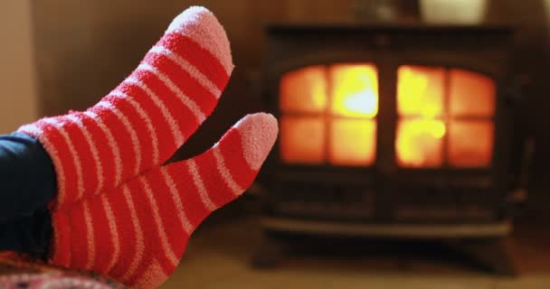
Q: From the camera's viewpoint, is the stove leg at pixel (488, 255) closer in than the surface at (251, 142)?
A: No
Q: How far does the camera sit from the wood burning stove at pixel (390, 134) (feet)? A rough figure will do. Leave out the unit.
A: 7
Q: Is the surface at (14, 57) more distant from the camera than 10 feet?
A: No
